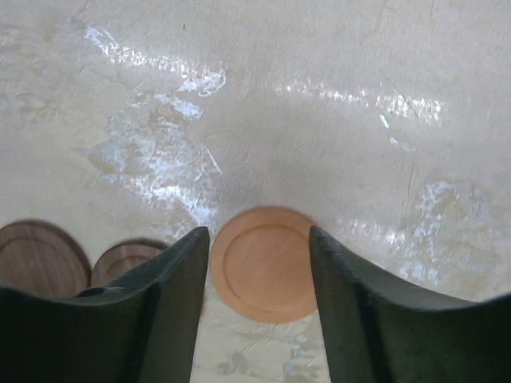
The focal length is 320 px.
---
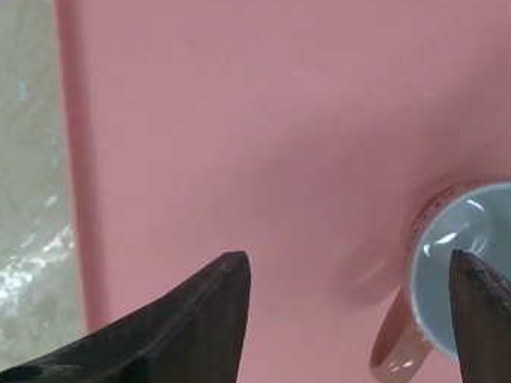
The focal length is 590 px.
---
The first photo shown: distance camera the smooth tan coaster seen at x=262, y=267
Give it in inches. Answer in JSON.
{"value_in": 9.0}
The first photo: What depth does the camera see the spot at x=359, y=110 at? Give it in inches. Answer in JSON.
{"value_in": 7.8}
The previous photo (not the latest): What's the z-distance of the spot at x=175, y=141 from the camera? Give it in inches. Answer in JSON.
{"value_in": 8.5}
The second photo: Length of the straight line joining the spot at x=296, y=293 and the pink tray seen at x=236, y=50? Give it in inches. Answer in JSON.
{"value_in": 4.7}
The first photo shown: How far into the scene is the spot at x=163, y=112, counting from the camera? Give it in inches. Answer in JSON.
{"value_in": 8.3}
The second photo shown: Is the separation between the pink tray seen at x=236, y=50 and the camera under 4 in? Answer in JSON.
{"value": false}
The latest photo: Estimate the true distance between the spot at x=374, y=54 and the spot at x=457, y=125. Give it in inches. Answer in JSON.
{"value_in": 2.1}
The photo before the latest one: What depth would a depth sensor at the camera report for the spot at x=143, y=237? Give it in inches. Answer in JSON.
{"value_in": 9.3}
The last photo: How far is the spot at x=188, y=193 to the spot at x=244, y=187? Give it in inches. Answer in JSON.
{"value_in": 1.0}
